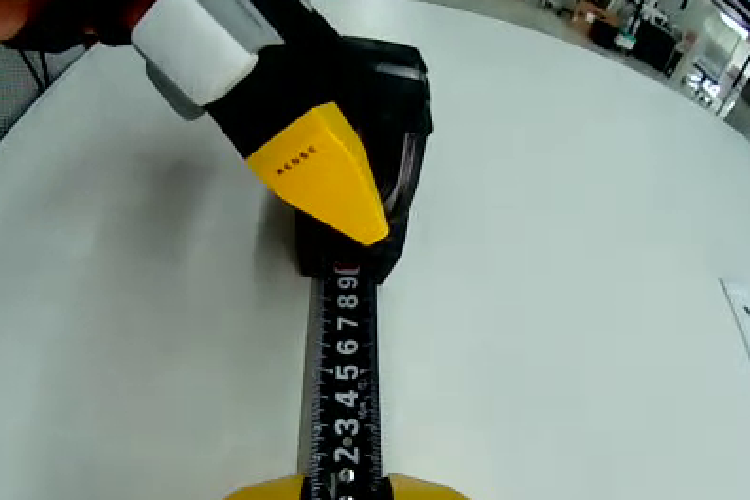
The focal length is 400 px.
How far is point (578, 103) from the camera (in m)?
0.32
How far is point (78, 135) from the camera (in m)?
0.22
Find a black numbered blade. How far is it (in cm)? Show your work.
Position in the image: (345, 430)
Endpoints: (313, 392), (377, 392)
Size in the image = 377 − 313 = 64 px
Physical size ≈ 2.1 cm
Distance = focal length × physical size ÷ size in the image = 400 × 2.1 ÷ 64 = 13.1 cm
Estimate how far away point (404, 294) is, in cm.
17.2
